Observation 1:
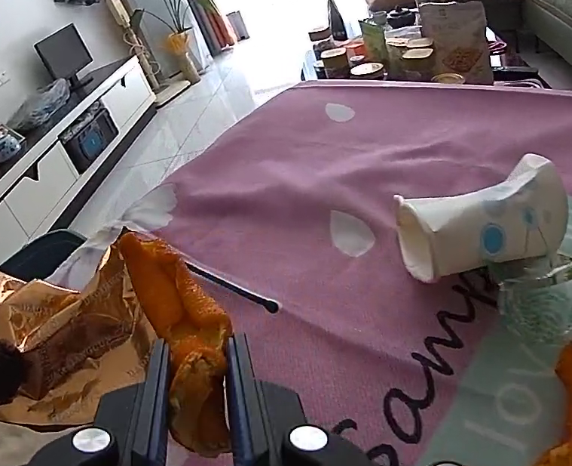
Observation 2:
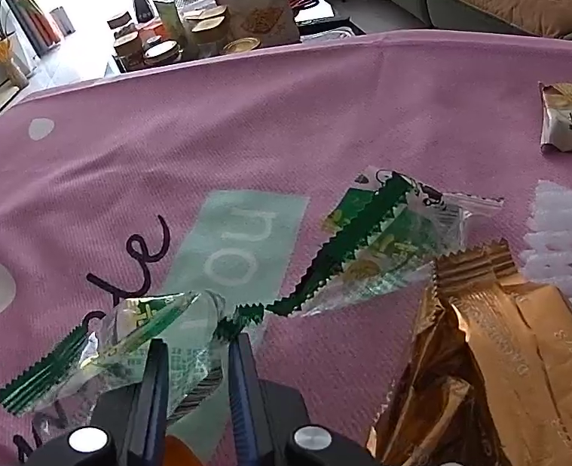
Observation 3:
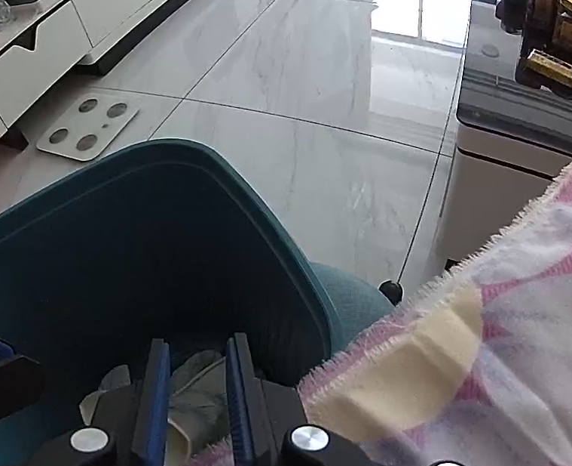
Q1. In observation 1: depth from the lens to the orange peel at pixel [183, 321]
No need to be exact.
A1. 147 mm

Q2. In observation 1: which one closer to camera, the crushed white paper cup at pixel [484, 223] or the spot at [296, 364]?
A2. the crushed white paper cup at pixel [484, 223]

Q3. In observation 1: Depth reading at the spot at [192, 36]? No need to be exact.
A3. 3265 mm

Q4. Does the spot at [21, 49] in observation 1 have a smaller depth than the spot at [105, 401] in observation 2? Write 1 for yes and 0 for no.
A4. 0

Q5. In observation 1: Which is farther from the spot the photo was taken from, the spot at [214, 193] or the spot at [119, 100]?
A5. the spot at [119, 100]

